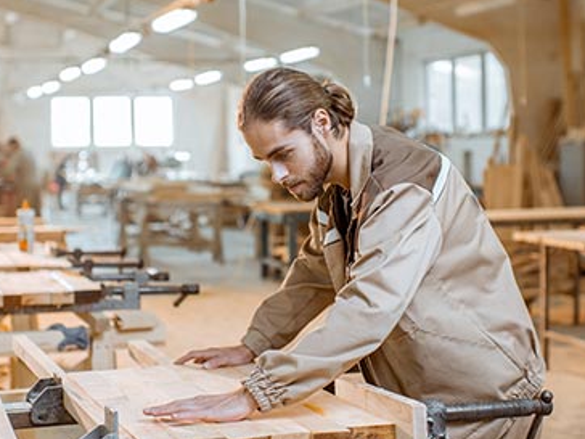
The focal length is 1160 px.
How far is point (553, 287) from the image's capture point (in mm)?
9425

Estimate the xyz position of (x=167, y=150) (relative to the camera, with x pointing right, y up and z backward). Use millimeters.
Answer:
(-3050, 1691, -28520)

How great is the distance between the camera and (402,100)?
1849 cm

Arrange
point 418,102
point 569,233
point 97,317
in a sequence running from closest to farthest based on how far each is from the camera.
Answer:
point 97,317, point 569,233, point 418,102

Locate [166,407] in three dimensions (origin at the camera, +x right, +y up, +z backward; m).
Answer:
(-0.21, -0.32, -1.96)

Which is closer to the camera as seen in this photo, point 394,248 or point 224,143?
point 394,248

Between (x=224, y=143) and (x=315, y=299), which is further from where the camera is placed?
(x=224, y=143)

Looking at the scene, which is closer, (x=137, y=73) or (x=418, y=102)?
(x=418, y=102)

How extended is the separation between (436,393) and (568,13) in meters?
11.5

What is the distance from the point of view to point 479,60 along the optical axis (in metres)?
16.6

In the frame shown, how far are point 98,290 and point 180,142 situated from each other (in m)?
24.8

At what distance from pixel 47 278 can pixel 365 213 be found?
8.10ft

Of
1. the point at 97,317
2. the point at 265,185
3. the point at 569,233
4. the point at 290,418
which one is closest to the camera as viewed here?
the point at 290,418

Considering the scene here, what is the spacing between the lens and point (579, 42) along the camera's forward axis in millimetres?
13120

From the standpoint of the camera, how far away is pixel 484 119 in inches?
646

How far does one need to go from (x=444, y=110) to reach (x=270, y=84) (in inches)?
627

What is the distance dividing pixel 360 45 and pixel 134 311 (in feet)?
42.1

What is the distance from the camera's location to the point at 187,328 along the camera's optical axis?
8.47m

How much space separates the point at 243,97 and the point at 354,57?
14.6 meters

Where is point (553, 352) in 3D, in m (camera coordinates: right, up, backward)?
(1.63, -0.83, -7.27)

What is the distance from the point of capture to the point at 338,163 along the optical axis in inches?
86.0

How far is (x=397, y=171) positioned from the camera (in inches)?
84.6

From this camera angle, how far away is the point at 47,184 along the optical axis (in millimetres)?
24224
